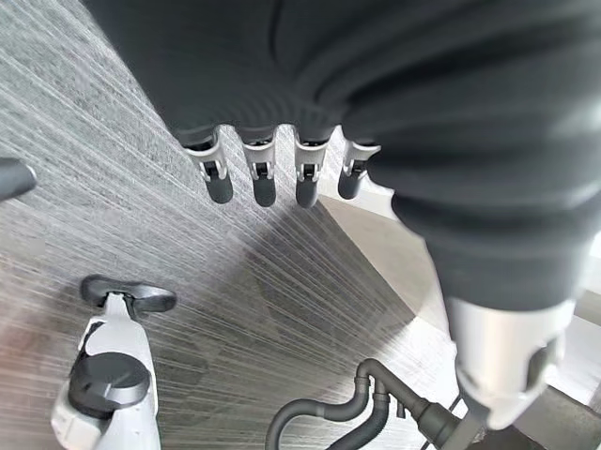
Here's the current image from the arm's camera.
Which one is less deep in the scene, the point at (8, 143) or the point at (415, 173)?

point at (415, 173)

I wonder if the point at (440, 172) is further away from the camera than the point at (475, 356). Yes or no?

no

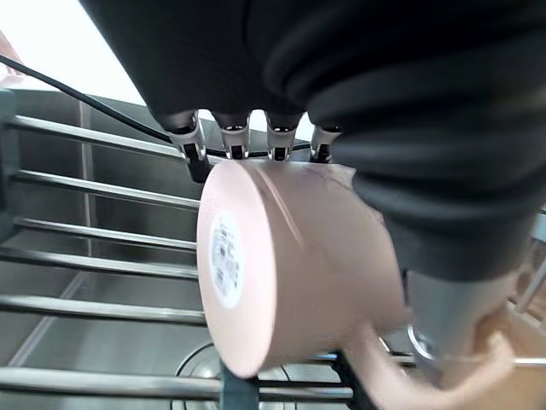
Which one is less deep in the scene, the point at (477, 103) or the point at (324, 360)?

point at (477, 103)

I wonder if the point at (209, 217) is further away from the camera than the point at (493, 169). Yes or no?

yes

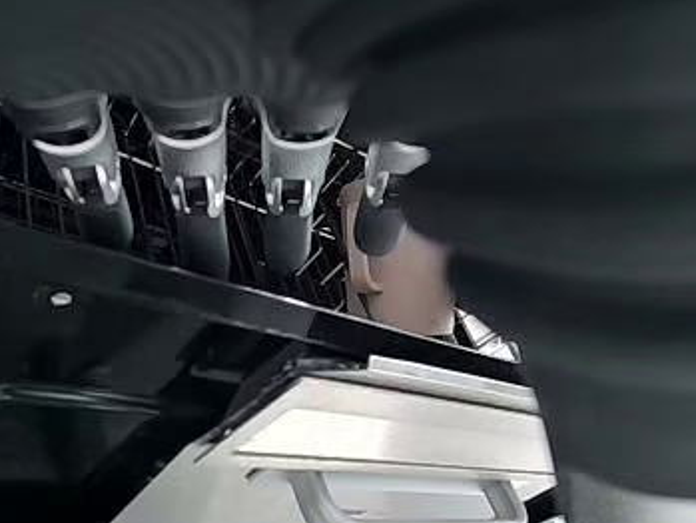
Which one is less deep in the scene, the point at (164, 108) or the point at (6, 338)?

point at (164, 108)

I wonder if the point at (204, 32) is further away from the camera than the point at (124, 210). Yes or no?

no

